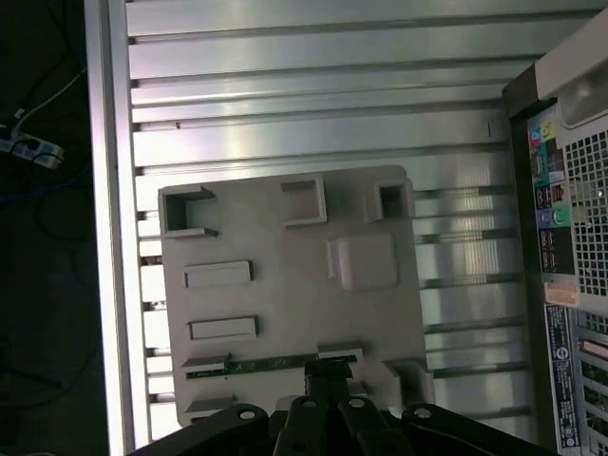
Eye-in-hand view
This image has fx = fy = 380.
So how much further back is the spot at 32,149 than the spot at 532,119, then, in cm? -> 81.5 cm
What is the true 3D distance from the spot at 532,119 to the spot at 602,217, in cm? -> 10.6 cm
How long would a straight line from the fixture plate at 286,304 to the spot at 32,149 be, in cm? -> 118.3 cm
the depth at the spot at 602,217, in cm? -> 25.2 cm
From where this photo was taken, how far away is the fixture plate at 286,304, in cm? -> 32.2 cm
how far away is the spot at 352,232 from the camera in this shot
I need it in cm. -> 32.6 cm
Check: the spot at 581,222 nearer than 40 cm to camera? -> Yes
